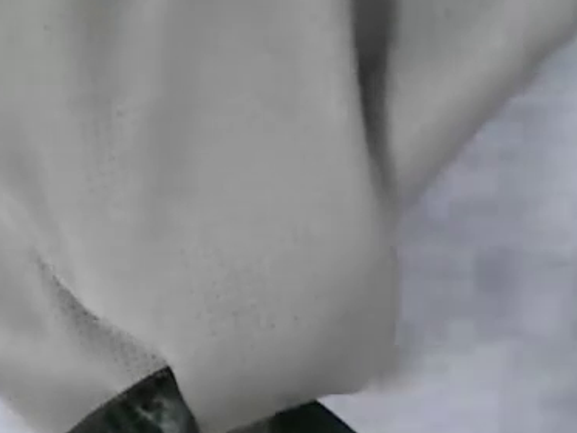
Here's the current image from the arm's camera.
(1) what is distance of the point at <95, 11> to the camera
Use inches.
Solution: Around 5.3 inches.
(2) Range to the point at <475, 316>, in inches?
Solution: Around 6.8 inches.
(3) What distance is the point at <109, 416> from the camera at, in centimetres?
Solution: Around 11.0 centimetres.
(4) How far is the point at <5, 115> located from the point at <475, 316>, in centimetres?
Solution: Around 11.7 centimetres.
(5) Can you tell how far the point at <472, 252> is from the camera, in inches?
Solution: Around 6.5 inches.
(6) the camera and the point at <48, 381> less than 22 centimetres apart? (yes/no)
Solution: Yes.
